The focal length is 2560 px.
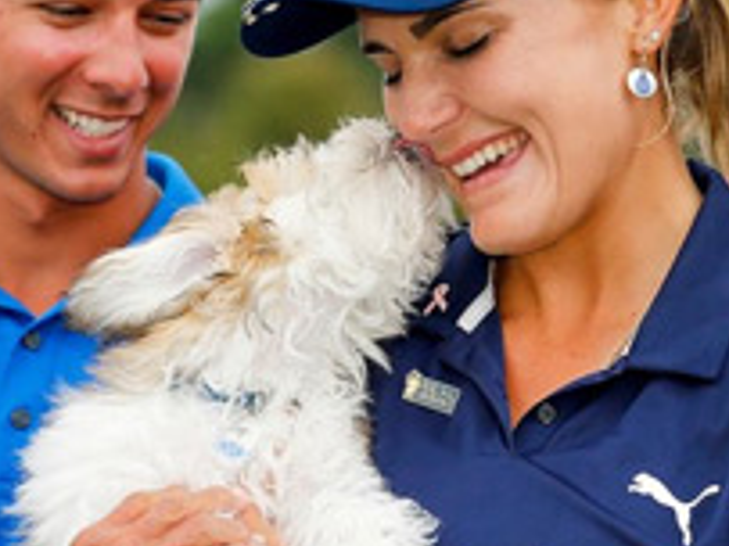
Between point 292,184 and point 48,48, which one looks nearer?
point 292,184

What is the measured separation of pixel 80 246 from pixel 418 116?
1.20 m

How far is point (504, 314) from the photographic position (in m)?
3.32

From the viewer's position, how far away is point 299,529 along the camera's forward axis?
10.6ft

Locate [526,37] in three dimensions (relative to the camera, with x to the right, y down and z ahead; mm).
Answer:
(201, -292, 3190)

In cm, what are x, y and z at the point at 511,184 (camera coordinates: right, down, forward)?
(18, -11, 320)

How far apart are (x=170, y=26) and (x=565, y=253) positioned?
1298 mm

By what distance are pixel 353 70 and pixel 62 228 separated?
69104mm

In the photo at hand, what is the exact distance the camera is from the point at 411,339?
3.38m

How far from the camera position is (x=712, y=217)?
322cm

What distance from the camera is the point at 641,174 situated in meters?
3.27

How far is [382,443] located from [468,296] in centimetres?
23

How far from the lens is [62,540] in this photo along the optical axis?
3.37 meters

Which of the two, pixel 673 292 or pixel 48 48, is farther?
pixel 48 48

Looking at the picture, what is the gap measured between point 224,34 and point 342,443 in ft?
245

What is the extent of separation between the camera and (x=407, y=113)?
325 cm

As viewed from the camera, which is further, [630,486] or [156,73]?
[156,73]

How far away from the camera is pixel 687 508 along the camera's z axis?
2977mm

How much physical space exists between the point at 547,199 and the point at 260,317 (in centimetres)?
47

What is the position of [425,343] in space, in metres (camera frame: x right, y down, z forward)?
(0.08, 0.09, 3.36)

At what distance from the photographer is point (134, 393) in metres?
3.46
